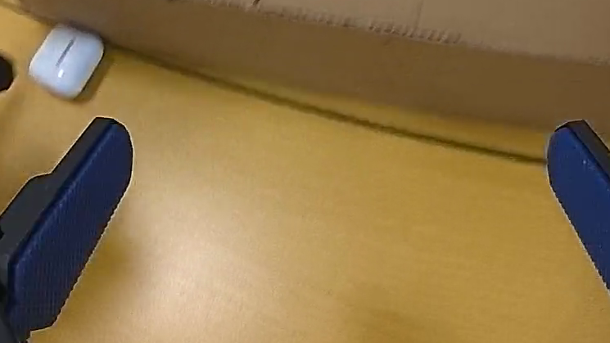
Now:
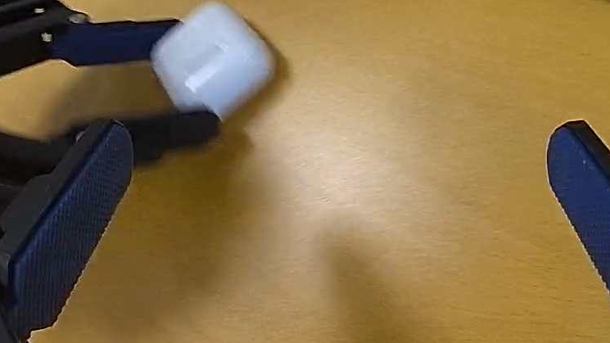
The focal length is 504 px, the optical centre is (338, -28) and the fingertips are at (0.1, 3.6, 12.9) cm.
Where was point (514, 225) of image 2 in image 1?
[352, 302]
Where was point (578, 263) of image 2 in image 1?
[417, 329]
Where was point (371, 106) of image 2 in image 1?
[217, 213]
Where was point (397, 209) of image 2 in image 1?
[252, 288]
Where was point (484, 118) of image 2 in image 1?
[307, 224]
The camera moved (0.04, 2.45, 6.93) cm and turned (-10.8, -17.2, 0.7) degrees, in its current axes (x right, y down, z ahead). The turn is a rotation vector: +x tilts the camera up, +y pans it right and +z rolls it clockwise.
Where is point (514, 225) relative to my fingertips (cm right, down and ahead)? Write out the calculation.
Match in image 1: (352, 302)
Lens distortion: too large to triangulate
Depth by eye: about 13.7 cm
Right of the camera: about 5.5 cm
Down from the camera: about 7.9 cm
Offset = (right, down, depth) - fingertips = (5.5, 7.9, 13.7) - (0.1, 3.6, 12.9) = (5.4, 4.3, 0.8) cm
Would the fingertips close on that exact spot? no
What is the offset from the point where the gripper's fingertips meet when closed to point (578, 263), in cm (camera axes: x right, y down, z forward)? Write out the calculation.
Match in image 1: (417, 329)
Lens distortion: too large to triangulate
Depth by eye: about 12.4 cm
Right of the camera: about 7.4 cm
Down from the camera: about 9.0 cm
Offset = (right, down, depth) - fingertips = (7.4, 9.0, 12.4) - (0.1, 3.6, 12.9) = (7.3, 5.4, -0.5) cm
Would the fingertips close on that exact spot? no
